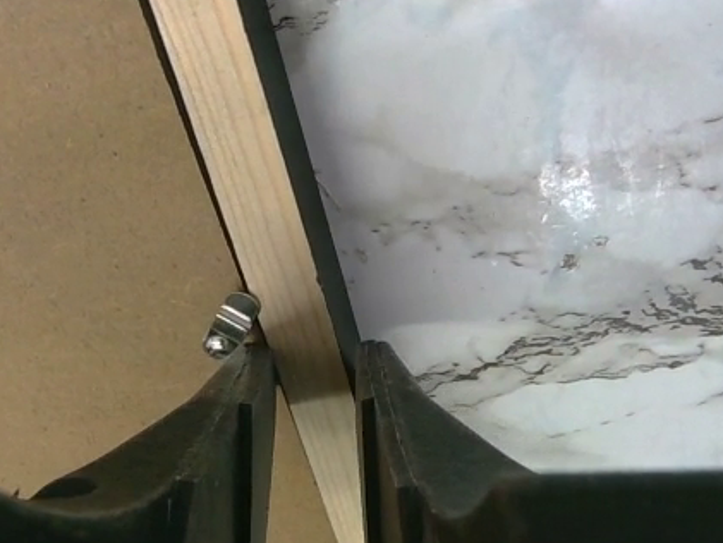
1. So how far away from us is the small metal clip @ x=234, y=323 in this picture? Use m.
0.148 m
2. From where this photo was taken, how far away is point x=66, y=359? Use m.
0.169 m
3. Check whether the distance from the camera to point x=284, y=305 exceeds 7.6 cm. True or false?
true
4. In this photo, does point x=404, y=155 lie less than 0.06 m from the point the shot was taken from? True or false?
false
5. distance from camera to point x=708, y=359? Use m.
0.158 m
